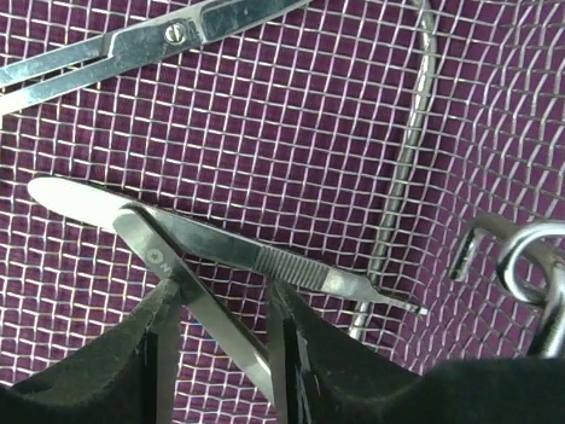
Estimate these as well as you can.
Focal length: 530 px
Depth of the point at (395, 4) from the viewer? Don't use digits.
fourteen centimetres
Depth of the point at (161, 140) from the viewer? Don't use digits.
fourteen centimetres
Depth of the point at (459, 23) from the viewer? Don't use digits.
fourteen centimetres
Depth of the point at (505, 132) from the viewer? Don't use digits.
fourteen centimetres
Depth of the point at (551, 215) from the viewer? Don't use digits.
twelve centimetres
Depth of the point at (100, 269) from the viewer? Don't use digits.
fifteen centimetres
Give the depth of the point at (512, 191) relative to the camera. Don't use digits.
thirteen centimetres
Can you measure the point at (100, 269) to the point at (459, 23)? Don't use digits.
twelve centimetres
